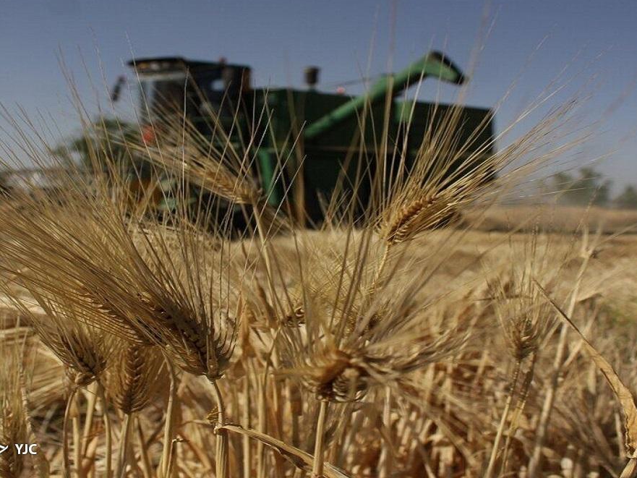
Q1. How far is the wheat stem at [89, 419] from me, looking through this camera? Reply in plain English.
A1. The z-distance from the camera to the wheat stem at [89, 419] is 637 millimeters.

Q2. Measure how far the curved dry leaf at [613, 382] and the wheat stem at [89, 419] are from each other. Reply in plain English.
A2. The curved dry leaf at [613, 382] and the wheat stem at [89, 419] sit about 425 millimeters from each other.

Q3. Depth to the curved dry leaf at [613, 382], please. Reply in plain English.
A3. As far as I can tell, the curved dry leaf at [613, 382] is 521 millimeters from the camera.

